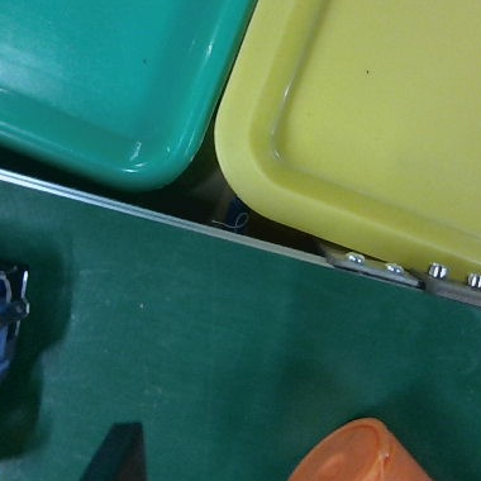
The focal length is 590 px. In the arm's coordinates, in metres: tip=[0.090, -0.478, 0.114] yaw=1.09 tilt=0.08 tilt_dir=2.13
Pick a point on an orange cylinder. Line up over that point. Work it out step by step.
Orange cylinder: at (358, 479)
Going straight down, the gripper lands at: (304, 377)
Gap right in the picture ≈ 0.013 m
Gap up in the picture ≈ -0.021 m
Picture right, in the arm's axes = (cos(yaw), sin(yaw)) = (cos(1.09), sin(1.09)) = (0.462, 0.887)
Picture up, in the arm's axes = (-sin(yaw), cos(yaw)) = (-0.887, 0.462)
Move = gap right × picture right + gap up × picture up = 0.013 × (0.462, 0.887) + (-0.021) × (-0.887, 0.462) = (0.025, 0.002) m
New position = tip + move = (0.090, -0.478) + (0.025, 0.002) = (0.115, -0.476) m
Length of the move = √(0.025² + 0.002²) = 0.025 m
Already lined up (within 0.02 m)? 0.025 ≥ 0.02, so no
